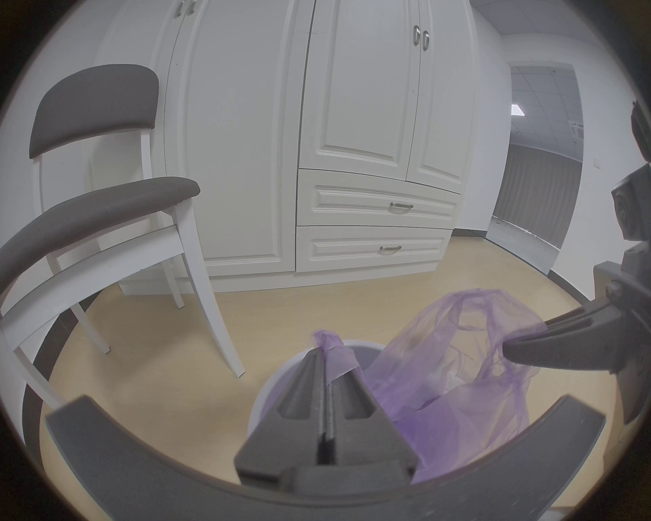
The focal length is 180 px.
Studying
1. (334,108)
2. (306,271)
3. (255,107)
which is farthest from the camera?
(306,271)

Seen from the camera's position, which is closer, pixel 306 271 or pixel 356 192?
pixel 356 192

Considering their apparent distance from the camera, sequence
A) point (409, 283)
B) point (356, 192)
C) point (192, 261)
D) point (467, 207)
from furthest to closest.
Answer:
point (467, 207)
point (409, 283)
point (356, 192)
point (192, 261)

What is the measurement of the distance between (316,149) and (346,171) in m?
0.114

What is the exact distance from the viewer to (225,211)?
486 mm

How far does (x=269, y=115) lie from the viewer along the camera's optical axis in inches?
15.14

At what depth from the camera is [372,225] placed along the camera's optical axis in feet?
2.127

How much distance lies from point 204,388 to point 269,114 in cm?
72.7

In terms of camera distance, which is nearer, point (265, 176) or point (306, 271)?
point (265, 176)

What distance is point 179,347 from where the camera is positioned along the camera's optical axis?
39.3cm

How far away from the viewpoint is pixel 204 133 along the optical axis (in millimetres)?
356

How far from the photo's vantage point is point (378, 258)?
2.432 feet

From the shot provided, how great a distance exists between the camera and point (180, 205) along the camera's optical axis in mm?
174

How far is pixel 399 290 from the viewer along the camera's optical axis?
0.742 metres

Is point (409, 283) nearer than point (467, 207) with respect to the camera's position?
Yes

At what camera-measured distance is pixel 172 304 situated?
529 mm

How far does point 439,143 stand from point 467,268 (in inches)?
33.98

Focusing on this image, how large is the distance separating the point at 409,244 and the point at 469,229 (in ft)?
5.273

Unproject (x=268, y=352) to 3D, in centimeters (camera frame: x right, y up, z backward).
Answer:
(-15.9, -25.4, -44.3)

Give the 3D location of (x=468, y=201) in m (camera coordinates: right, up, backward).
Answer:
(1.491, 0.621, -1.458)

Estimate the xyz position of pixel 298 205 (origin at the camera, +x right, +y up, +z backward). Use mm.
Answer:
(-84, 180, -540)

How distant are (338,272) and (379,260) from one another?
0.628 feet

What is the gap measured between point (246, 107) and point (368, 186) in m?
0.448
